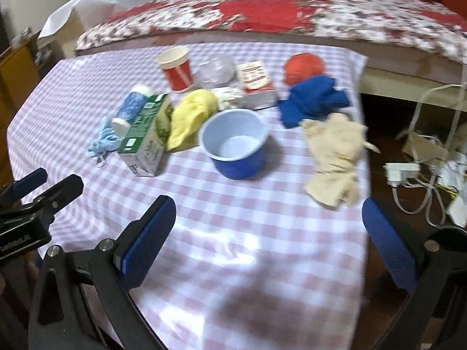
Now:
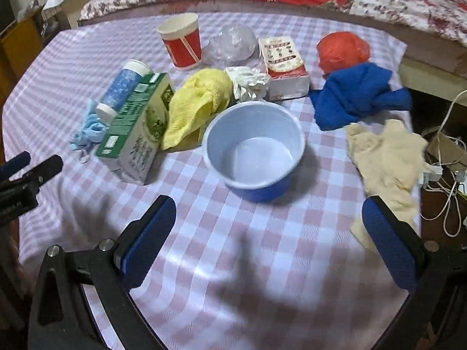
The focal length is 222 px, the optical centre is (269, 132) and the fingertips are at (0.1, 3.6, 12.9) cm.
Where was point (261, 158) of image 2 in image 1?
[240, 148]
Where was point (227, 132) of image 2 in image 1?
[216, 131]
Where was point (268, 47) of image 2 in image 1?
[245, 71]
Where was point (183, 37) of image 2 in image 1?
[177, 66]
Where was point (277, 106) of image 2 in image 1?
[249, 111]
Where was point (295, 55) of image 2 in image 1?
[264, 75]
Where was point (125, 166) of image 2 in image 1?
[142, 160]
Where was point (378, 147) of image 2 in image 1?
[323, 133]
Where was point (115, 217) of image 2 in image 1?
[132, 201]
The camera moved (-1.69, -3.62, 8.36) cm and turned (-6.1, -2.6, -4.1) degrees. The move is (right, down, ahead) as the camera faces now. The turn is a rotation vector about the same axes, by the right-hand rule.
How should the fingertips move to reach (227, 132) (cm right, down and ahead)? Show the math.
In image 1: (216, 131)
Lens distortion: small
With the camera's turn undone = (216, 131) rotated by (6.1, 2.6, 4.1) degrees = (227, 104)
Shift in y = 104 - 132 = -28 px
Pixels from centre = 104 - 132 = -28 px
Depth = (focal length * move down - pixels from centre * move ahead) / shift = (222 * (-3.62) - (-28) * 8.36) / (-28) = (-803.64 - (-234.08)) / (-28) = -569.56 / (-28) = 20.3 cm
Right of the camera = (x - centre x) * depth / focal length = (227 - 269) * 20.3 / 222 = -3.8 cm
Down from the camera = (y - centre y) * depth / focal length = (132 - 132) * 20.3 / 222 = 0.0 cm
From the fingertips = (right, down, depth) - fingertips = (-3.8, 0.0, 20.3) - (0.1, 3.6, 12.9) = (-3.9, -3.6, 7.4) cm
Between the fingers? no
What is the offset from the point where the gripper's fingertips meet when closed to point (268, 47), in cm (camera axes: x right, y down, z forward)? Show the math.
In image 1: (245, 71)
Lens distortion: small
With the camera's turn undone = (245, 71) rotated by (6.1, 2.6, 4.1) degrees = (260, 44)
Shift in x = 260 - 268 = -8 px, too small to triangulate
Depth ≈ 30.5 cm
Right of the camera ≈ 0.0 cm
Down from the camera ≈ -12.3 cm
From the fingertips = (right, down, depth) - fingertips = (0.0, -12.3, 30.5) - (0.1, 3.6, 12.9) = (-0.1, -15.9, 17.6) cm
Between the fingers? no
